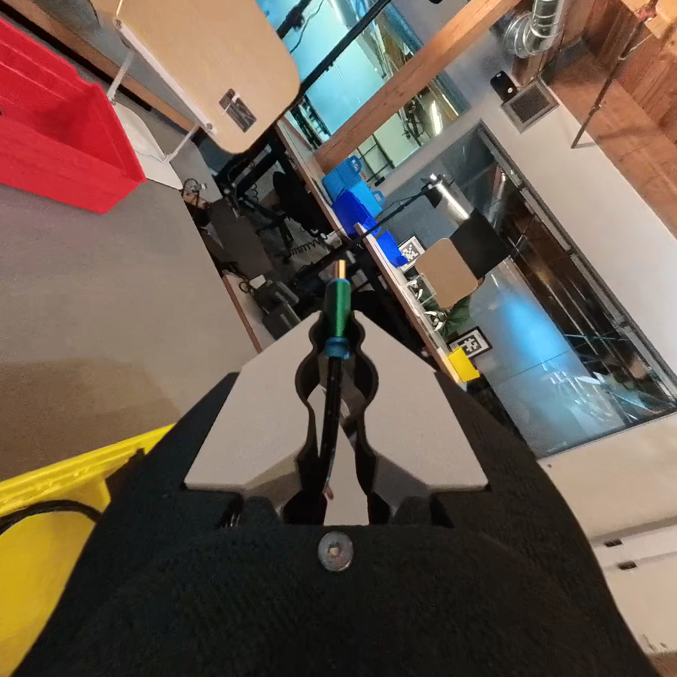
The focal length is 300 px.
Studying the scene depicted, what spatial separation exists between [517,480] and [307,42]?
608.8cm

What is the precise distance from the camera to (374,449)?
0.234 ft

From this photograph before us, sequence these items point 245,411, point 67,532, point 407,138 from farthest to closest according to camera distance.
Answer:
point 407,138, point 67,532, point 245,411

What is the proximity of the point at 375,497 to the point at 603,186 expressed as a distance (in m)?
4.075

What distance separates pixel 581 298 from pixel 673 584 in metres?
2.986

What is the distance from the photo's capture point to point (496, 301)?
3599mm

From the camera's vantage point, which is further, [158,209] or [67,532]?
[158,209]

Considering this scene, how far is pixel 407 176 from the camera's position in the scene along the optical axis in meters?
3.942

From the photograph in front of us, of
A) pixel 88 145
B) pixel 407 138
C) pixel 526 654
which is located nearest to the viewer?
pixel 526 654

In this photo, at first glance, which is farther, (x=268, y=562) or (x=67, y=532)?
(x=67, y=532)

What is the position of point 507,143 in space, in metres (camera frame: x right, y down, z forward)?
(1.915, -2.211, 3.444)

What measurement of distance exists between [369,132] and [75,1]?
102.21 inches

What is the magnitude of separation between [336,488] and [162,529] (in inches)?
24.53

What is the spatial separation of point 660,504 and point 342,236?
413.6cm

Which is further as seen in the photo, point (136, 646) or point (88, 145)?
point (88, 145)

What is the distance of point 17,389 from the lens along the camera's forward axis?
0.298 m

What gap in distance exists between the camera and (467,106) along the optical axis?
3607 millimetres

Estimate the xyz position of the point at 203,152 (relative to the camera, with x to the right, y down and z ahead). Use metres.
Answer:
(-1.187, -1.636, 2.678)

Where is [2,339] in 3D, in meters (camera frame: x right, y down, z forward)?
(-0.344, 0.001, 0.310)

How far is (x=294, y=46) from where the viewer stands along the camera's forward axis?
442.6 cm

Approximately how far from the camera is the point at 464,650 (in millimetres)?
40

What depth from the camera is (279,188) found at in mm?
2668

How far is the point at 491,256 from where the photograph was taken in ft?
4.890
